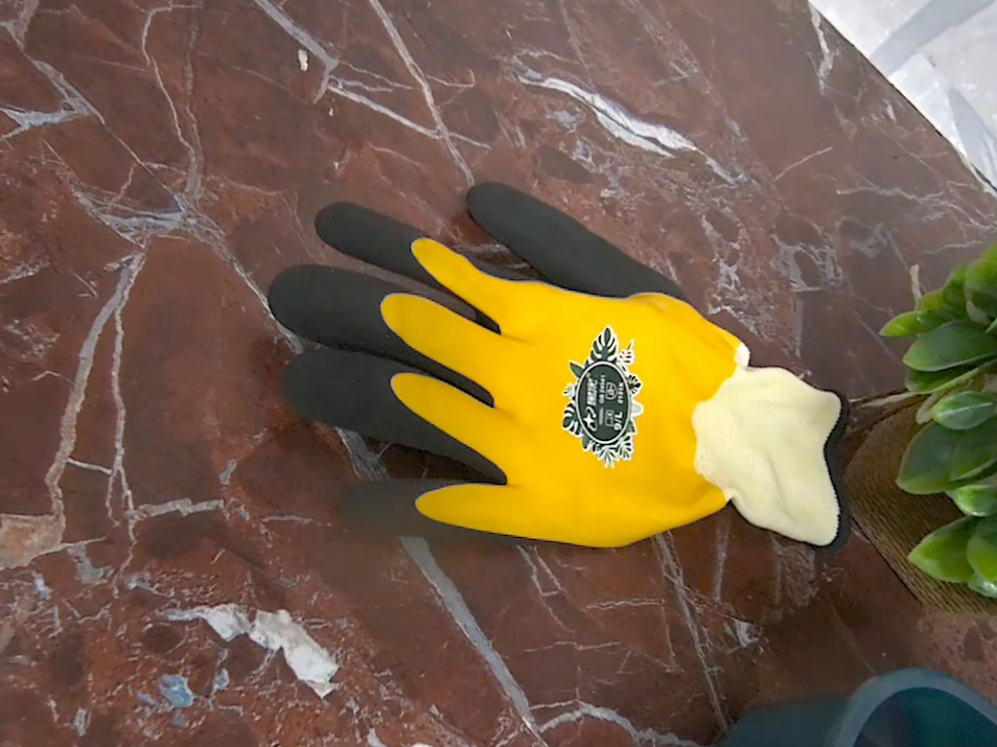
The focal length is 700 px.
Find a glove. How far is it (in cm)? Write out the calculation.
Position in the image: (603, 406)
Opposite edges: (554, 210), (556, 540)
Apparent span = sqrt((556 - 554)^2 + (540 - 210)^2) = 330 px
Real span: about 12.4 cm
Distance from the camera = focal length * real span / apparent span = 700 * 12.4 / 330 = 26.3 cm
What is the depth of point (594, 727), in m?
0.250
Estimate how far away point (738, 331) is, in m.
0.329
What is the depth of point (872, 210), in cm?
39.1
